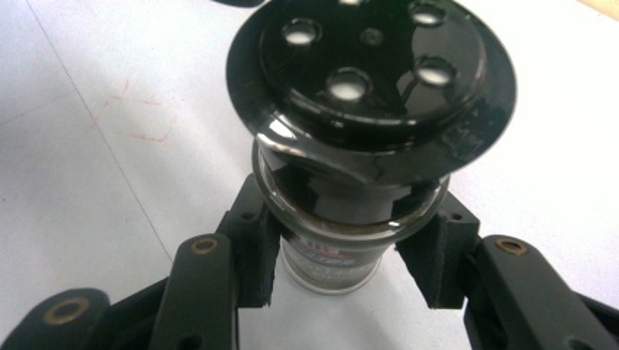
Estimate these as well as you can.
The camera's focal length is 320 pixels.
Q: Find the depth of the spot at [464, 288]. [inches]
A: Approximately 2.8 inches
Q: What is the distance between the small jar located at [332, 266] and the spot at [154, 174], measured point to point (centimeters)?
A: Approximately 11.3 centimeters
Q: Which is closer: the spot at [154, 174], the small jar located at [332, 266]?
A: The small jar located at [332, 266]
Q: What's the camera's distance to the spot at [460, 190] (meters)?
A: Approximately 0.149 meters
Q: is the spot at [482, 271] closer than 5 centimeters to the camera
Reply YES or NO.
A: NO
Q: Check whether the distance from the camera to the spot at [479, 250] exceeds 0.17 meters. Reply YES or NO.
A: NO
